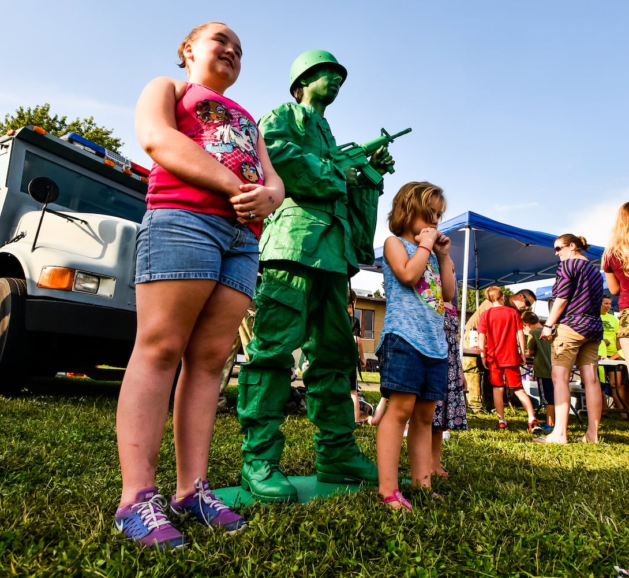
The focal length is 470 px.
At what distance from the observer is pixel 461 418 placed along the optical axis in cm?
290

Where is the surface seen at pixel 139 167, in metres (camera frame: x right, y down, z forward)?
(-2.03, -1.41, 5.49)

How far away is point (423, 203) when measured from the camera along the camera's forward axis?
2.32 metres

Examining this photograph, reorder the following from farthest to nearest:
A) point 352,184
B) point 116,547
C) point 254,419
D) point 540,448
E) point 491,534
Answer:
1. point 540,448
2. point 352,184
3. point 254,419
4. point 491,534
5. point 116,547

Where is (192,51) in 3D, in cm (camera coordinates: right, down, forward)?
(-47, -91, 182)

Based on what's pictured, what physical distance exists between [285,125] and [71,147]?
135 inches

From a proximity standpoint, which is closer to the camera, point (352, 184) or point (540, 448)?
point (352, 184)

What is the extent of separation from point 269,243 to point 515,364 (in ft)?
15.5

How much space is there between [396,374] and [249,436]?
2.44 feet

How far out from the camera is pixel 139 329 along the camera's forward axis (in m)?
1.48

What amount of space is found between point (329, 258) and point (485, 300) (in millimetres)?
5162

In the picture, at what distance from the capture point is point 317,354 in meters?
2.44

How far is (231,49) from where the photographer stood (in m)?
1.78

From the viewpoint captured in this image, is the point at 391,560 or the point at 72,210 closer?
the point at 391,560

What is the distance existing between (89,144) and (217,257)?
436 cm

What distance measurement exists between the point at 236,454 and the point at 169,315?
156 centimetres

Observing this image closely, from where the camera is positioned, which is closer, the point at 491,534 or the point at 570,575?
the point at 570,575

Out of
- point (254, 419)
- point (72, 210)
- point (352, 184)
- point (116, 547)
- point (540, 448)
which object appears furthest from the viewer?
point (72, 210)

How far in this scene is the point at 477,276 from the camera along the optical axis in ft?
34.9

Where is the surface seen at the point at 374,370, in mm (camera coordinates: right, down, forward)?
(2740, 3710, 21531)

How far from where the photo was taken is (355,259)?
253 centimetres

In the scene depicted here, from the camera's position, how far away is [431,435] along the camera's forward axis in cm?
230

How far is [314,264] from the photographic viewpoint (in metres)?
2.26
